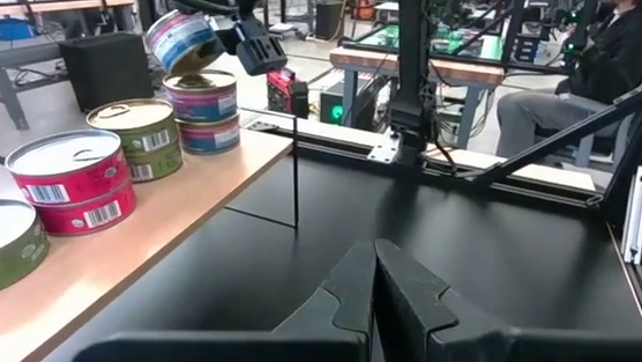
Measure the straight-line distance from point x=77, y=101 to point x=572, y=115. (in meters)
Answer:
Approximately 3.602 meters.
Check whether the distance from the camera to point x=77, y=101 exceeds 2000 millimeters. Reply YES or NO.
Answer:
YES.
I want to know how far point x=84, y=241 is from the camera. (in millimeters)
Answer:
Approximately 326 millimeters.
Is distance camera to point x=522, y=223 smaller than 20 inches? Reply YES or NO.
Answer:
NO.
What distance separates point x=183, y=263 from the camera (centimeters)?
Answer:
Approximately 52.5 centimeters.
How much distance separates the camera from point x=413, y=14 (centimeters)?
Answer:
Approximately 55.6 centimeters.
